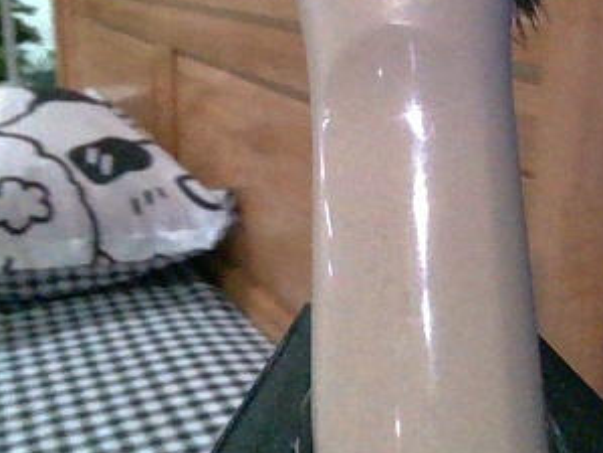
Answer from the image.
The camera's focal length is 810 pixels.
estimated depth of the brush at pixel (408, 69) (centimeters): 8.5
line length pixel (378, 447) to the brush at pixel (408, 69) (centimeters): 3.9
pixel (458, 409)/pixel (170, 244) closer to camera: pixel (458, 409)
